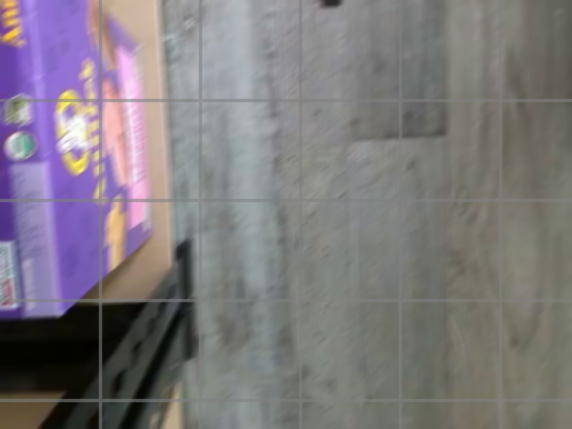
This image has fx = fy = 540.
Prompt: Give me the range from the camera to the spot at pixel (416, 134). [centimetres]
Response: 47 cm

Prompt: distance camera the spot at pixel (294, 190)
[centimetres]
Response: 47 cm

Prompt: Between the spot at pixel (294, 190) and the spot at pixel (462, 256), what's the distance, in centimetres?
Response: 16 cm

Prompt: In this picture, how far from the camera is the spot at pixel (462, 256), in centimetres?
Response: 48 cm

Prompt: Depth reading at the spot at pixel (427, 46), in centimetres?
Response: 46 cm

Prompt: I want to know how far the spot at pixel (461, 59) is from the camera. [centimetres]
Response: 46 cm

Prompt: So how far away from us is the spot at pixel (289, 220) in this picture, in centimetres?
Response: 48 cm

